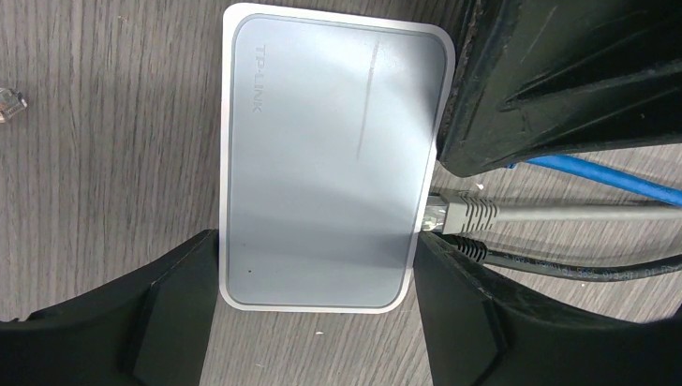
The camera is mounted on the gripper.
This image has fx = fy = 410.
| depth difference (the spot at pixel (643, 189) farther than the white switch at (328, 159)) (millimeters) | 29 |
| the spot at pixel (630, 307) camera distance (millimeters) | 204 |
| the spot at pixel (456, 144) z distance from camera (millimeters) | 125 |
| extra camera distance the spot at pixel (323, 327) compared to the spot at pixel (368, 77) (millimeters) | 62 |
